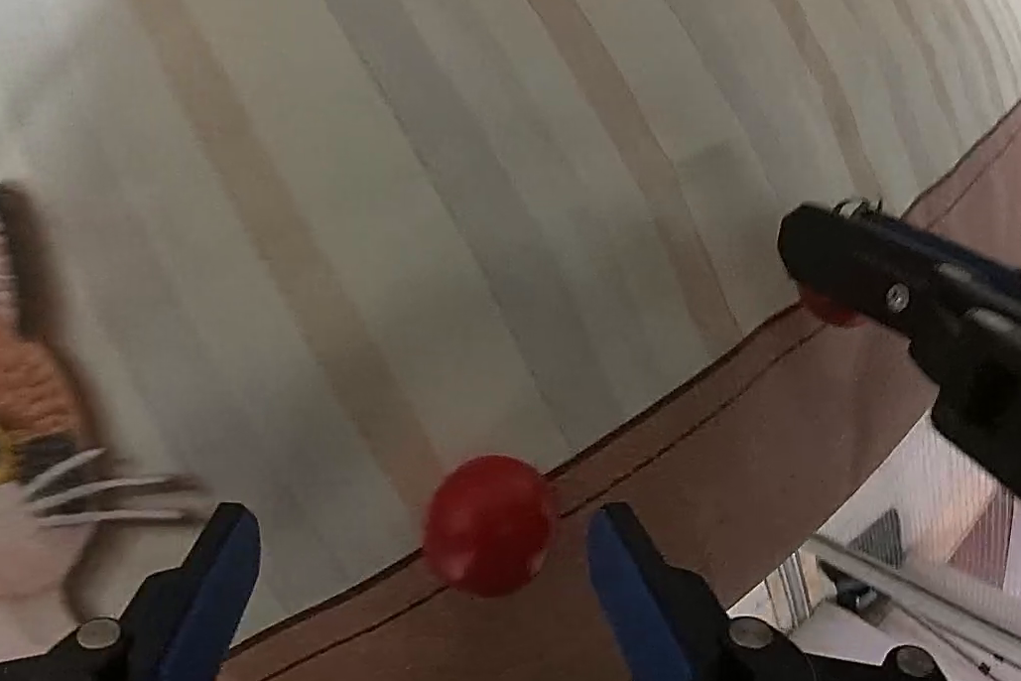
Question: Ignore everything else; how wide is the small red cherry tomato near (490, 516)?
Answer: 0.029 metres

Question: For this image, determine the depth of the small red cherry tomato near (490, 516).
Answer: 0.130 metres

